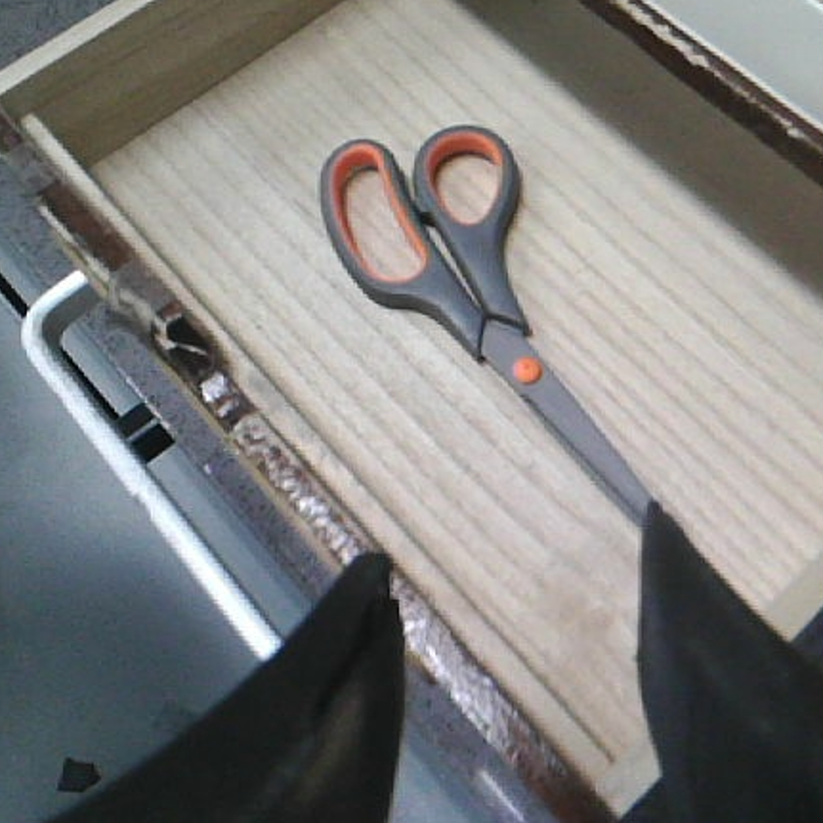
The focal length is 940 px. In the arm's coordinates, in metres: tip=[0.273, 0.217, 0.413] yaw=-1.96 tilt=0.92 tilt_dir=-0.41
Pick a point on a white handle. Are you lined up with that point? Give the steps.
White handle: at (65, 302)
Spot straight below the gripper: (524, 768)
Error right in the image ≈ -0.148 m
Error up in the image ≈ 0.148 m
Image right, in the arm's axes = (cos(yaw), sin(yaw)) = (cos(-1.96), sin(-1.96)) = (-0.379, -0.925)
Image up, in the arm's axes = (-sin(yaw), cos(yaw)) = (0.925, -0.379)
Move = error right * image right + error up * image up = -0.148 * (-0.379, -0.925) + 0.148 * (0.925, -0.379) = (0.193, 0.081) m
Target = tip + move = (0.273, 0.217) + (0.193, 0.081) = (0.466, 0.298) m
Distance to move = sqrt(0.193^2 + 0.081^2) = 0.209 m
Lined up (within 0.02 m)? 0.209 >= 0.02, so no
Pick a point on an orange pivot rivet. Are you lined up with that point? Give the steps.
Orange pivot rivet: at (527, 369)
Spot straight below the gripper: (524, 768)
Error right in the image ≈ 0.004 m
Error up in the image ≈ 0.132 m
Image right, in the arm's axes = (cos(yaw), sin(yaw)) = (cos(-1.96), sin(-1.96)) = (-0.379, -0.925)
Image up, in the arm's axes = (-sin(yaw), cos(yaw)) = (0.925, -0.379)
Move = error right * image right + error up * image up = 0.004 * (-0.379, -0.925) + 0.132 * (0.925, -0.379) = (0.121, -0.054) m
Target = tip + move = (0.273, 0.217) + (0.121, -0.054) = (0.394, 0.163) m
Distance to move = sqrt(0.121^2 + (-0.054)^2) = 0.133 m
Lined up (within 0.02 m)? 0.133 >= 0.02, so no
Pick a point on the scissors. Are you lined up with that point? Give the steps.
Scissors: at (472, 302)
Spot straight below the gripper: (524, 768)
Error right in the image ≈ -0.015 m
Error up in the image ≈ 0.159 m
Image right, in the arm's axes = (cos(yaw), sin(yaw)) = (cos(-1.96), sin(-1.96)) = (-0.379, -0.925)
Image up, in the arm's axes = (-sin(yaw), cos(yaw)) = (0.925, -0.379)
Move = error right * image right + error up * image up = -0.015 * (-0.379, -0.925) + 0.159 * (0.925, -0.379) = (0.153, -0.046) m
Target = tip + move = (0.273, 0.217) + (0.153, -0.046) = (0.426, 0.171) m
Distance to move = sqrt(0.153^2 + (-0.046)^2) = 0.160 m
Lined up (within 0.02 m)? 0.160 >= 0.02, so no
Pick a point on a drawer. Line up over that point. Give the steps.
Drawer: at (783, 371)
Spot straight below the gripper: (524, 768)
Error right in the image ≈ 0.092 m
Error up in the image ≈ 0.133 m
Image right, in the arm's axes = (cos(yaw), sin(yaw)) = (cos(-1.96), sin(-1.96)) = (-0.379, -0.925)
Image up, in the arm's axes = (-sin(yaw), cos(yaw)) = (0.925, -0.379)
Move = error right * image right + error up * image up = 0.092 * (-0.379, -0.925) + 0.133 * (0.925, -0.379) = (0.088, -0.136) m
Target = tip + move = (0.273, 0.217) + (0.088, -0.136) = (0.361, 0.081) m
Distance to move = sqrt(0.088^2 + (-0.136)^2) = 0.162 m
Already lined up (within 0.02 m)? 0.162 >= 0.02, so no
